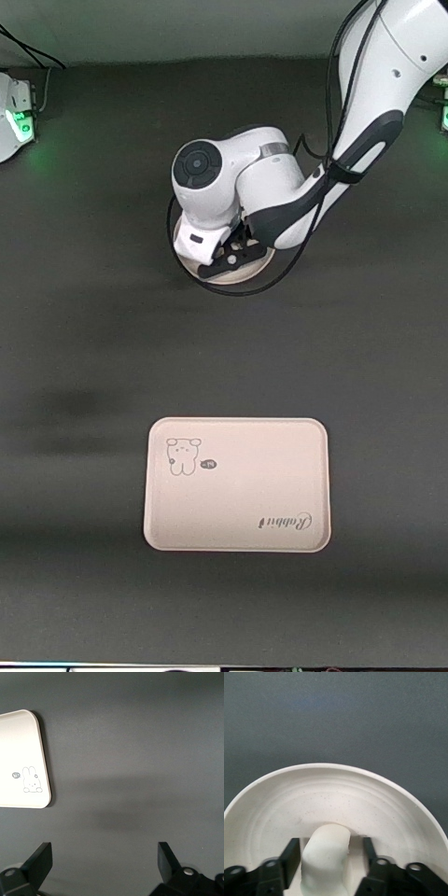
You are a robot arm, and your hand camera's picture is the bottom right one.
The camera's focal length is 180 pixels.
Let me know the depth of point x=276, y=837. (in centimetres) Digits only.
17.2
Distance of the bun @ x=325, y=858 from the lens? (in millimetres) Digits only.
129
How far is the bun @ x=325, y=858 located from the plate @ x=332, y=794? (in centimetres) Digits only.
5.1
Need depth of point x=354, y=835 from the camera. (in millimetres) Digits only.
161
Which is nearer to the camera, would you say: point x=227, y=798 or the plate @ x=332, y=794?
plate @ x=332, y=794
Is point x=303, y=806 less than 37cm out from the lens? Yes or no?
Yes.
